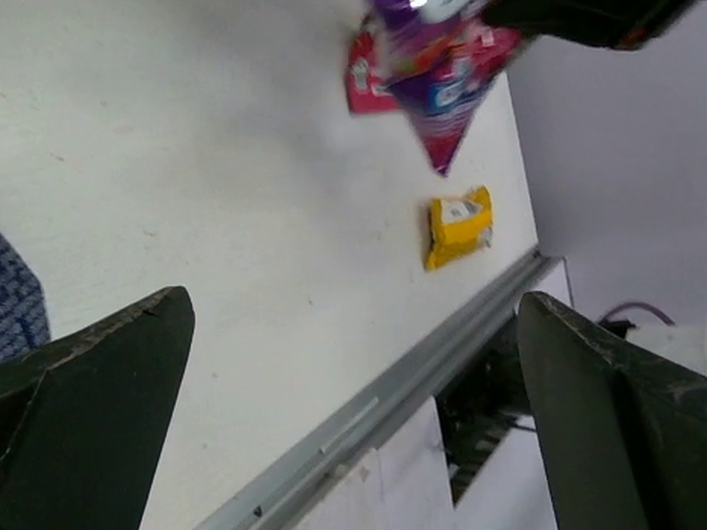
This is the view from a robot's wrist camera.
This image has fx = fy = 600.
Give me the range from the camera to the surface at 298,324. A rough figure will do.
roughly 395 millimetres
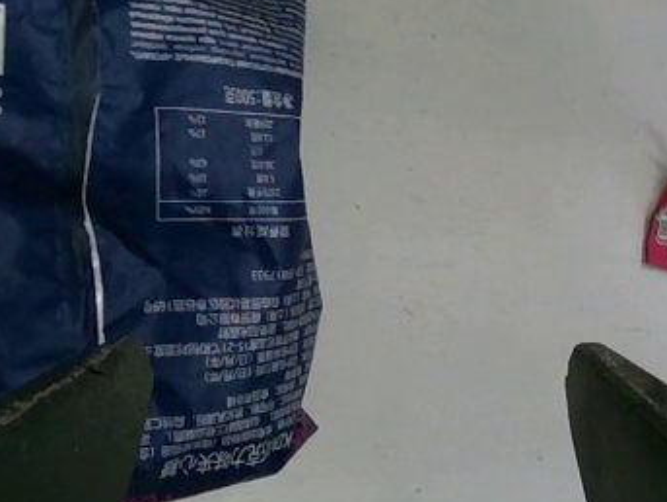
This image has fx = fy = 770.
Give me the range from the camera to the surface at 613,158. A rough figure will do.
roughly 464 millimetres
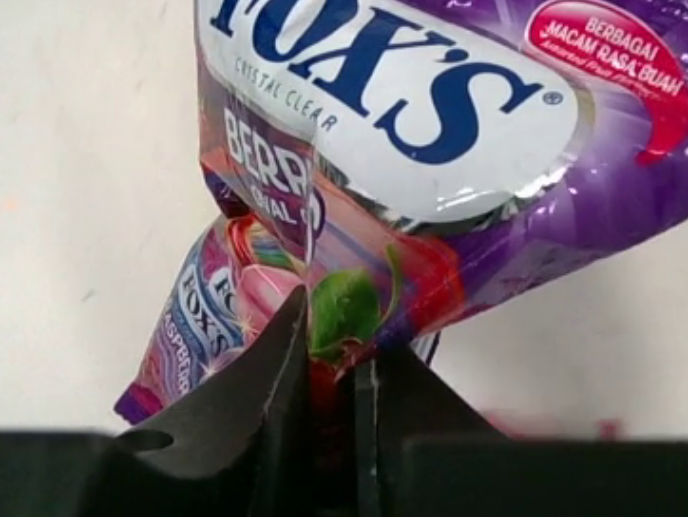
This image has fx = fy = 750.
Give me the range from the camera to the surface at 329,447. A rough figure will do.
roughly 108 millimetres
